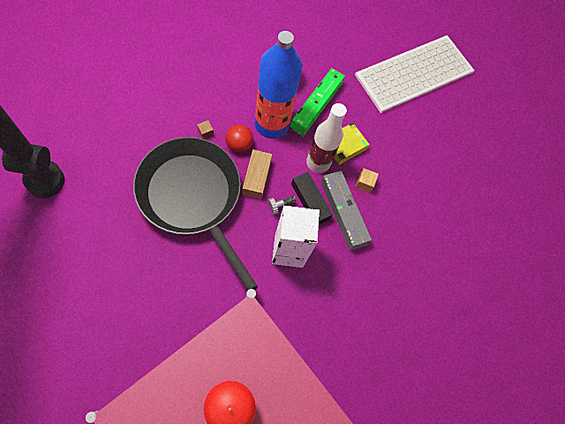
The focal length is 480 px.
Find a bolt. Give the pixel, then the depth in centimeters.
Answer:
(279,203), 110.4 centimeters

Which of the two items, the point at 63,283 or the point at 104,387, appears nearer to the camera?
the point at 104,387

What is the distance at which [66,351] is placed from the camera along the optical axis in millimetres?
966

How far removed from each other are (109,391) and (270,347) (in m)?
0.48

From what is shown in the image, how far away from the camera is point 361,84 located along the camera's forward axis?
127.6 centimetres

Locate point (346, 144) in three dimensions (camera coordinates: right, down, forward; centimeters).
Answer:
(15.5, -16.5, 117.7)

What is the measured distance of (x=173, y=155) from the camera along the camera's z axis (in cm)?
113.7

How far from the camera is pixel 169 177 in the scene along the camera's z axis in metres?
1.12

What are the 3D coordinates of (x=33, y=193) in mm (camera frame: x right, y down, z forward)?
(-554, -42, 1048)

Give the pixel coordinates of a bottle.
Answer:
[277,87]

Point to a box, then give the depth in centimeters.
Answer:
(296, 236), 90.9 centimeters

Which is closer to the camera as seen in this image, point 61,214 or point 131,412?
point 131,412

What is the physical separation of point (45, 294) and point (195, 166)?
0.43 metres

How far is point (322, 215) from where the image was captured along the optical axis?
3.595 ft

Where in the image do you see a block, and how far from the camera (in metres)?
(311, 196), 1.110 metres

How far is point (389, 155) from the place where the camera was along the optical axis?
1211mm

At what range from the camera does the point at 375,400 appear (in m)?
1.00

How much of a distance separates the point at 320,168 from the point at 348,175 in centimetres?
7.7

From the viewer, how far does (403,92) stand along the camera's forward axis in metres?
1.26

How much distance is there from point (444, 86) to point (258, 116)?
530 millimetres
